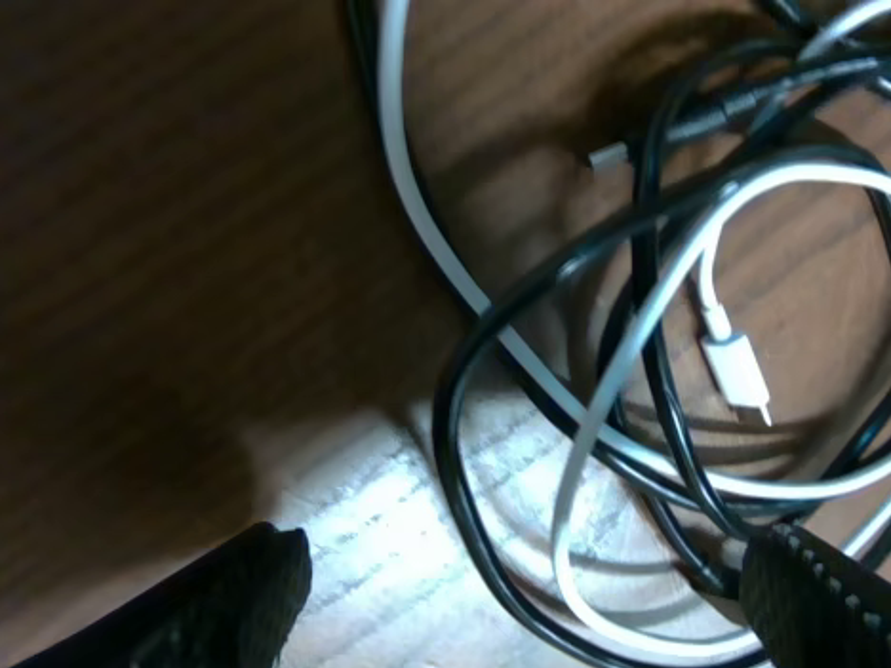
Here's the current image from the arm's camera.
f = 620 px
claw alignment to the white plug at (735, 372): 46 millimeters to the right / 6 millimeters up.
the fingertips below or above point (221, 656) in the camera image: Above.
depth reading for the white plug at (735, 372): 137 millimeters.
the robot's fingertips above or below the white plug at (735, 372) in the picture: Below.
